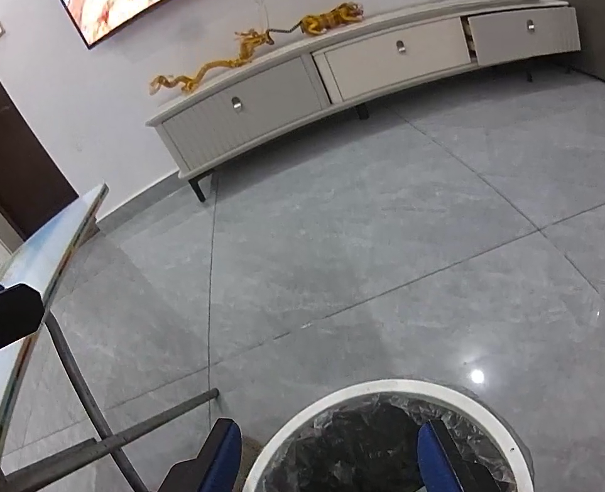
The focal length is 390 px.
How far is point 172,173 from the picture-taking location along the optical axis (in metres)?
1.770

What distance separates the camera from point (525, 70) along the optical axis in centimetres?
146.8

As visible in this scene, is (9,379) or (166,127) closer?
(9,379)

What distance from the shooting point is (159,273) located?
1.256 meters

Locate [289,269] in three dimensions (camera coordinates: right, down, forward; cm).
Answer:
(-3.1, 5.9, 97.0)

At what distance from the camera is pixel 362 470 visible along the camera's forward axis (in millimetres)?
335

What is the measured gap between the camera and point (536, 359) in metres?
0.534

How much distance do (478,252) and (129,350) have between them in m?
0.940

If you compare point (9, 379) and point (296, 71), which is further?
point (296, 71)

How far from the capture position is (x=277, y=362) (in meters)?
0.751

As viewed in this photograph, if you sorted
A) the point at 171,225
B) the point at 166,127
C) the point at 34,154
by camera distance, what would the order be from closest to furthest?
the point at 166,127
the point at 171,225
the point at 34,154

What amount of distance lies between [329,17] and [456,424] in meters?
1.523

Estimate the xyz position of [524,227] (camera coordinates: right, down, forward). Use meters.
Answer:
(0.496, -0.063, 0.775)

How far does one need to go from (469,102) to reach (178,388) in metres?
1.433

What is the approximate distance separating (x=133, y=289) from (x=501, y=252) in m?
1.139

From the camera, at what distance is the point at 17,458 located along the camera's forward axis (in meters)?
0.866

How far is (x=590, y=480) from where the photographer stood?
0.350 m

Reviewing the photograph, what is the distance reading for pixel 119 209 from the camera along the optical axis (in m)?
1.826

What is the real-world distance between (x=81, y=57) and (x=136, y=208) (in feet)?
2.710

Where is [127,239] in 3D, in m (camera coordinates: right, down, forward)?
(-0.792, -0.058, 1.647)

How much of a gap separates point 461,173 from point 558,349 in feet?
2.037

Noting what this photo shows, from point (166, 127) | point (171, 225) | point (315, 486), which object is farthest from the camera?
point (171, 225)
